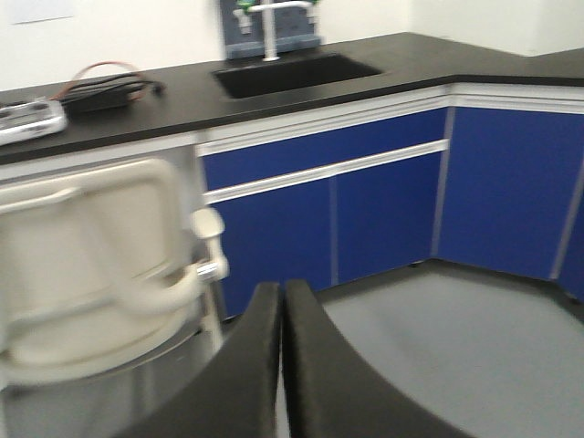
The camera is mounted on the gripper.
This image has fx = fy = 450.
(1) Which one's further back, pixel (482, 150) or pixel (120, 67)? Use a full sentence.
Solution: Between pixel (482, 150) and pixel (120, 67), the one lying at greater depth is pixel (120, 67).
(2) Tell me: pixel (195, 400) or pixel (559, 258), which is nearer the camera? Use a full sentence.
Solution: Of pixel (195, 400) and pixel (559, 258), the shallower in depth is pixel (195, 400).
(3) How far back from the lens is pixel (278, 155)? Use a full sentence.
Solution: The depth at pixel (278, 155) is 1.26 meters.
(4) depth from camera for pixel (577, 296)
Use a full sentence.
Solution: Pixel (577, 296) has a depth from the camera of 1.39 meters.
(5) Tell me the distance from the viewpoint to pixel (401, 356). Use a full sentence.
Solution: In this image, the depth of pixel (401, 356) is roughly 1.35 meters.
